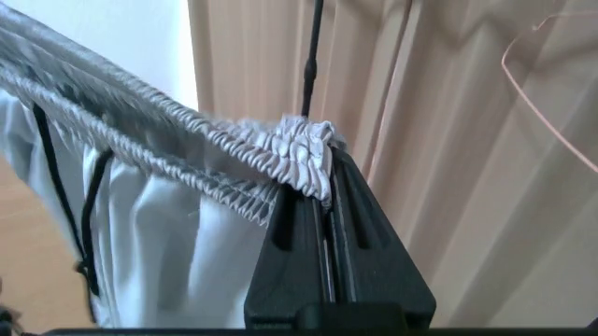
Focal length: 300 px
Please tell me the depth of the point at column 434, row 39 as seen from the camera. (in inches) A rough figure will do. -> It's 25 in away.
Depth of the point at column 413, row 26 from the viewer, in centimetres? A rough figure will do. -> The depth is 66 cm.
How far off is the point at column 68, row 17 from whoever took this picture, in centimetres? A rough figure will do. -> Looks like 138 cm.
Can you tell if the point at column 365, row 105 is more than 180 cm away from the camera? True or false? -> false
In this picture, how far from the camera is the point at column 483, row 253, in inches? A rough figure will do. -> Looks like 30 in.
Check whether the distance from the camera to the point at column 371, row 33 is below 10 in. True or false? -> false
